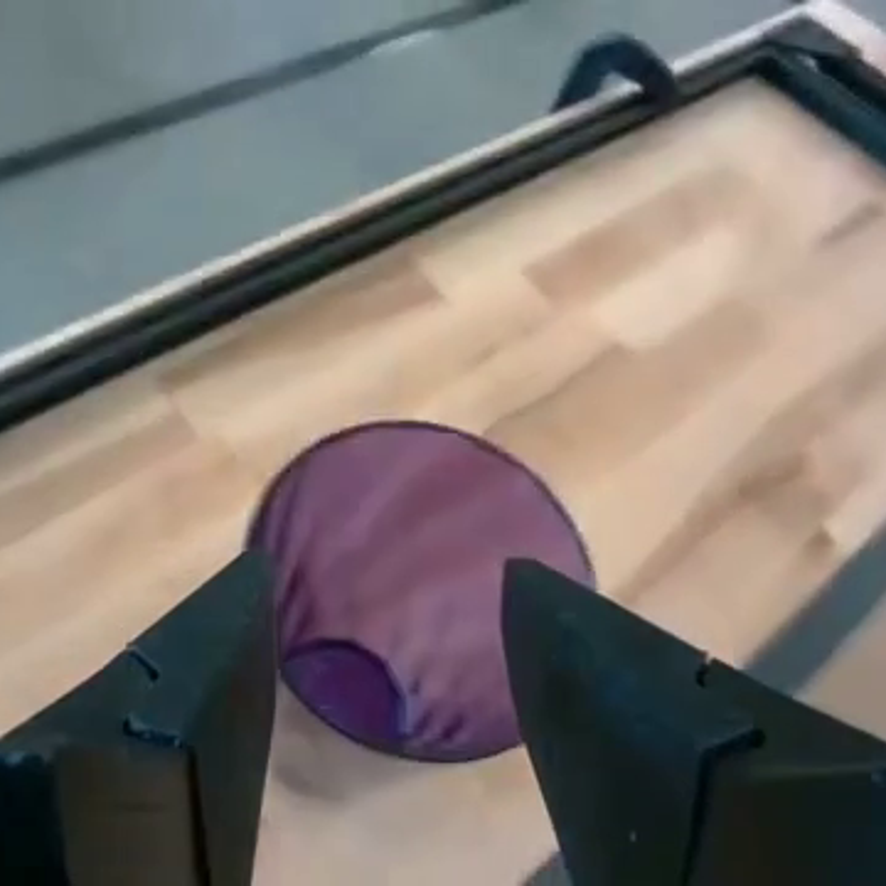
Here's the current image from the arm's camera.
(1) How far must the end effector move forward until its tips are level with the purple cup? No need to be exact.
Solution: ~14 cm.
